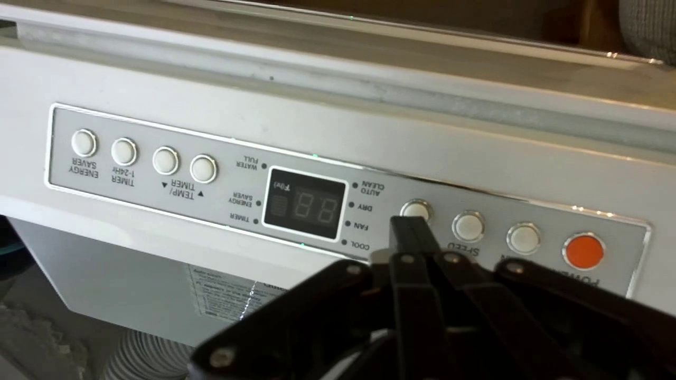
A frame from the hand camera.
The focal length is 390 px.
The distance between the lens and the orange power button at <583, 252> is 18.1 centimeters.
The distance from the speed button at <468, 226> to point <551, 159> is 4.9 centimeters.
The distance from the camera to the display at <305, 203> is 20.2 centimeters.
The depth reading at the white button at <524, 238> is 18.4 centimeters.
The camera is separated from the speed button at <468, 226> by 18.8 centimeters.
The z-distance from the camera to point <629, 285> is 18.0 centimeters.
